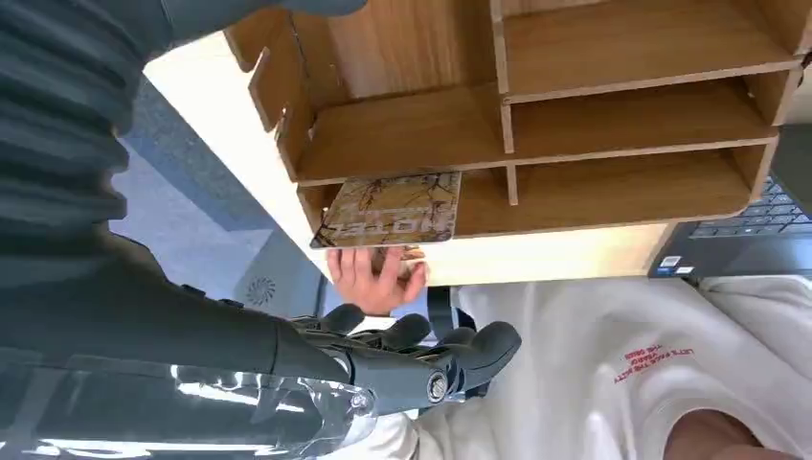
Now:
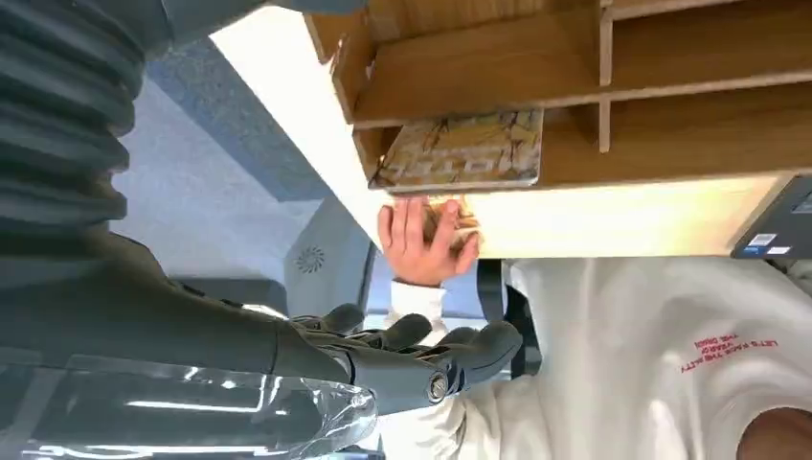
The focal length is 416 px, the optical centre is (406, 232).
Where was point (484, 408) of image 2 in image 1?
[437, 433]
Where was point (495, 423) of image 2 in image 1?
[447, 446]
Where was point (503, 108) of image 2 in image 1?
[427, 171]
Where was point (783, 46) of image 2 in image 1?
[638, 126]
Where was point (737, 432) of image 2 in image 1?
[665, 433]
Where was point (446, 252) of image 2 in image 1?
[395, 282]
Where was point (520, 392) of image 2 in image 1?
[471, 413]
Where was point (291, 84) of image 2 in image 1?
[238, 131]
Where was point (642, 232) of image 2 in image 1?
[571, 257]
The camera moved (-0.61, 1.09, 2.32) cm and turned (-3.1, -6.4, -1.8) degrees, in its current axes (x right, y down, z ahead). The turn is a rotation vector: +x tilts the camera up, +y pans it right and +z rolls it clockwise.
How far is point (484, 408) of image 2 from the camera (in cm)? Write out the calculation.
Same point in image 1: (437, 433)
Lens distortion: small
Corrected for the turn = (437, 433) rotated by (3.1, 6.4, 1.8) degrees = (477, 410)
Shift in x = 477 − 484 = -7 px, too small to triangulate
Estimated depth ≈ 62.0 cm
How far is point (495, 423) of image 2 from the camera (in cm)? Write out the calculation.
Same point in image 1: (447, 446)
Lens distortion: small
Corrected for the turn = (447, 446) rotated by (3.1, 6.4, 1.8) degrees = (487, 423)
Shift in x = 487 − 495 = -8 px, too small to triangulate
Estimated depth ≈ 60.0 cm
